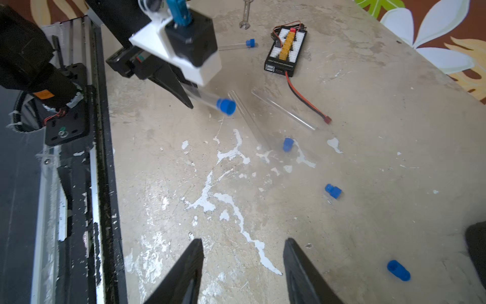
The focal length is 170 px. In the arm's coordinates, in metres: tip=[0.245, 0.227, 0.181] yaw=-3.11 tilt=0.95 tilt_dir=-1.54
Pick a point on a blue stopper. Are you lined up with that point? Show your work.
Blue stopper: pixel (395, 268)
Going straight down, the gripper lands at: (242, 249)
Error right in the picture ~ 0.200 m
Error up in the picture ~ -0.020 m
Picture right, in the arm's axes = (cos(yaw), sin(yaw)) = (cos(-3.11), sin(-3.11)) = (-1.000, -0.032)
Picture up, in the arm's axes = (-sin(yaw), cos(yaw)) = (0.032, -1.000)
Move = error right * picture right + error up * picture up = 0.200 * (-1.000, -0.032) + (-0.020) * (0.032, -1.000) = (-0.201, 0.014) m
Goal = tip + move = (0.245, 0.227) + (-0.201, 0.014) = (0.044, 0.241) m
Distance to move = sqrt((-0.201)**2 + 0.014**2) = 0.201 m
Lined up (within 0.02 m)? 0.201 >= 0.02, so no
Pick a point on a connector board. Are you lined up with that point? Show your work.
Connector board: pixel (281, 62)
Going straight down, the gripper lands at: (242, 249)
Error right in the picture ~ 0.083 m
Error up in the picture ~ 0.337 m
Picture right, in the arm's axes = (cos(yaw), sin(yaw)) = (cos(-3.11), sin(-3.11)) = (-1.000, -0.032)
Picture up, in the arm's axes = (-sin(yaw), cos(yaw)) = (0.032, -1.000)
Move = error right * picture right + error up * picture up = 0.083 * (-1.000, -0.032) + 0.337 * (0.032, -1.000) = (-0.072, -0.340) m
Goal = tip + move = (0.245, 0.227) + (-0.072, -0.340) = (0.173, -0.113) m
Distance to move = sqrt((-0.072)**2 + (-0.340)**2) = 0.348 m
Lined up (within 0.02 m)? 0.348 >= 0.02, so no
